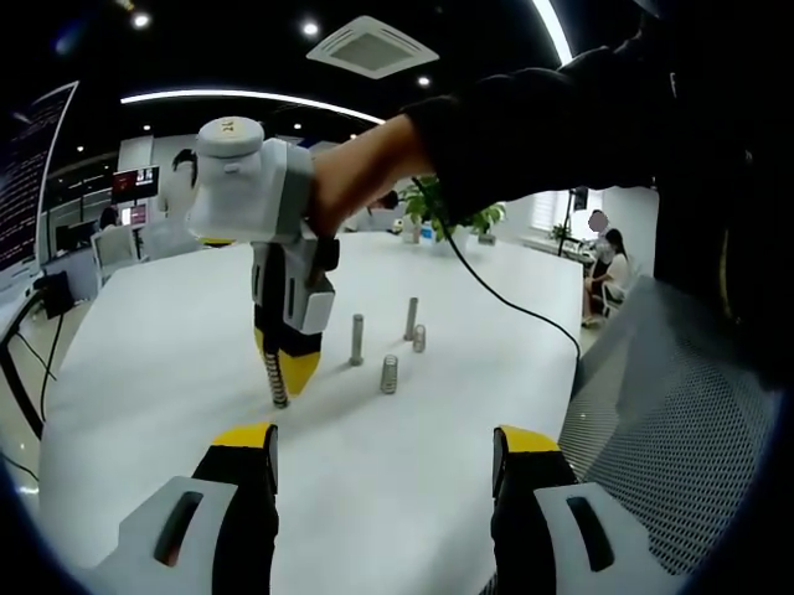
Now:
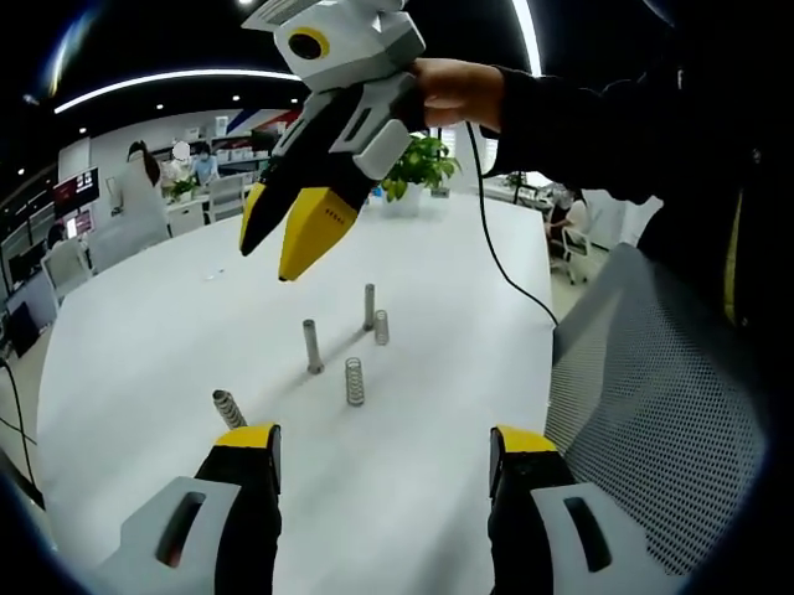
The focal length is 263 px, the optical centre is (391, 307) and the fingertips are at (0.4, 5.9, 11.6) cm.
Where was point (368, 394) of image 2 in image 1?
[400, 389]
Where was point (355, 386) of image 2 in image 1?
[390, 378]
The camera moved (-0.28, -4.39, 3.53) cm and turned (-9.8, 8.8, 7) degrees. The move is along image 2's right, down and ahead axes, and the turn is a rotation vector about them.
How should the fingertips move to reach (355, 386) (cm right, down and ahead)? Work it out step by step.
Match in image 1: (390, 378)
Lens distortion: small
With the camera's turn undone = (390, 378) rotated by (9.8, -8.8, -7) degrees = (356, 334)
Shift in y = 334 - 386 = -52 px
Pixels from centre = 334 - 307 = 27 px
Depth = (focal length × move down - pixels from centre × move ahead) / shift = (263 × (-4.39) - 27 × 3.53) / (-52) = (-1154.57 - 95.31) / (-52) = -1249.88 / (-52) = 24.0 cm
Right of the camera ≈ -3.4 cm
Down from the camera ≈ 7.4 cm
Offset = (right, down, depth) - fingertips = (-3.4, 7.4, 24.0) - (0.4, 5.9, 11.6) = (-3.8, 1.5, 12.4) cm
Between the fingers? no
